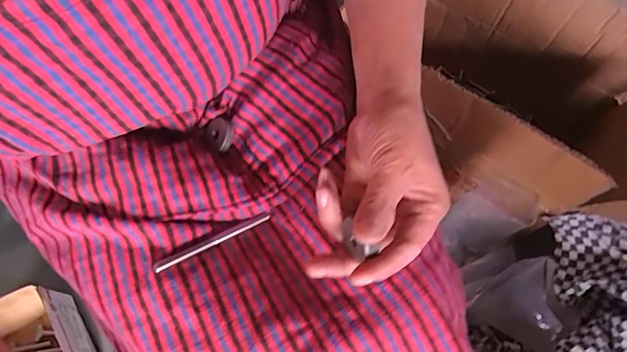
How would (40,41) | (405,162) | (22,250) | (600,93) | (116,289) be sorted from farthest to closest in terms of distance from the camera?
(22,250)
(600,93)
(116,289)
(405,162)
(40,41)

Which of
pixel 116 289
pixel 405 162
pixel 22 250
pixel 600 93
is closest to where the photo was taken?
pixel 405 162

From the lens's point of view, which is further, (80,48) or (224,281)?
(224,281)

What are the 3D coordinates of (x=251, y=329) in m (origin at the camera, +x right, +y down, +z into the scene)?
(-0.040, 0.099, 0.268)

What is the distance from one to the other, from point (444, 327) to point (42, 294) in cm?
51.7

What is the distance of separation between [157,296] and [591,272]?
0.482m

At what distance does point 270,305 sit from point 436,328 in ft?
0.364

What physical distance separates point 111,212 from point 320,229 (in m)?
0.153

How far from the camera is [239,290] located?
11.17 inches

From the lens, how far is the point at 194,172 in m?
0.311

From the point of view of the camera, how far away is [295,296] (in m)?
0.289

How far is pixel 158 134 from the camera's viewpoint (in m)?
0.341

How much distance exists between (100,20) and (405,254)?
0.661 feet

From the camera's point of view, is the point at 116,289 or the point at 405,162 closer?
the point at 405,162

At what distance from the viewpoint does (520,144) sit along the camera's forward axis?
46.7 centimetres

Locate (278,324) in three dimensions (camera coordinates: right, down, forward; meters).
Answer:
(-0.023, 0.097, 0.271)

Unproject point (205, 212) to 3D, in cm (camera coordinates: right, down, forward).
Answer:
(-8.0, 2.7, 30.7)

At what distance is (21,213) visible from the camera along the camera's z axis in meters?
0.325

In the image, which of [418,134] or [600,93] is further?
[600,93]

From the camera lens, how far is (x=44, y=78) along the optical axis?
0.690 ft

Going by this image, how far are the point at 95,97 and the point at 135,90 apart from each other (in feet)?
0.071

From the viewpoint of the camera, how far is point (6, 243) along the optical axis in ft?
2.299

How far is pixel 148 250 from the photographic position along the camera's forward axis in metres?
0.290
